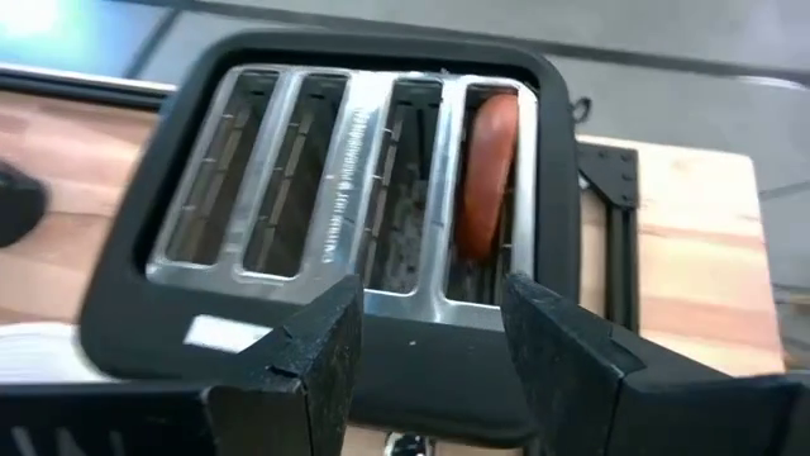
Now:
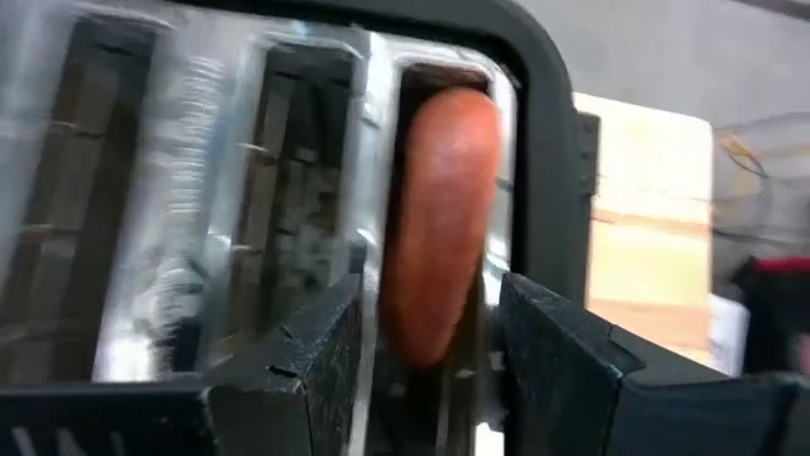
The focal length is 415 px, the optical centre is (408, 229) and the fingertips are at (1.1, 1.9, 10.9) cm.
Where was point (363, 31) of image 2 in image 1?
[448, 73]
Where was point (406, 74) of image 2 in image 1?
[469, 93]
